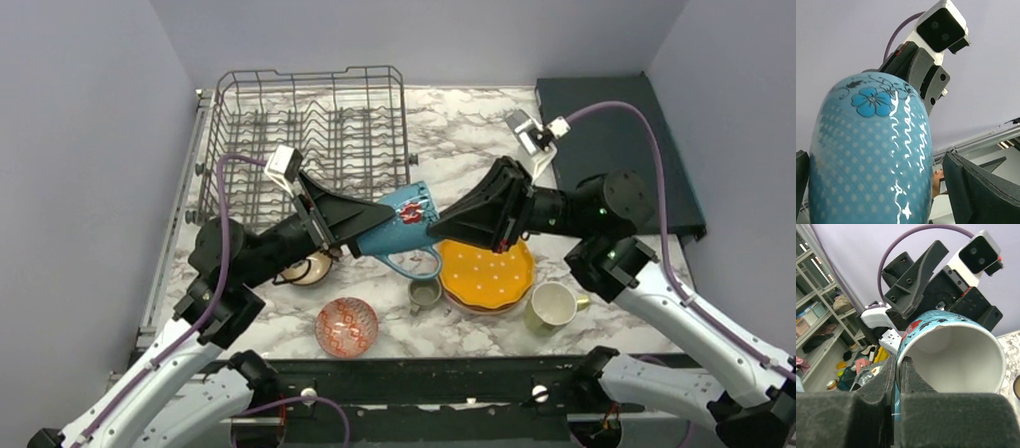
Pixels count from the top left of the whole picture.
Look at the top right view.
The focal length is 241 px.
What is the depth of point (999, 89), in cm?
82.1
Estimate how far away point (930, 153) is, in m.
0.142
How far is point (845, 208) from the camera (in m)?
0.101
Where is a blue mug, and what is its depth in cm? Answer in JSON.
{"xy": [869, 173], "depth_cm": 11.0}
